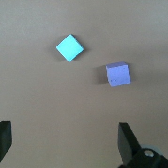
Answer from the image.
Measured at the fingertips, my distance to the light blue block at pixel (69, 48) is 40.0cm.
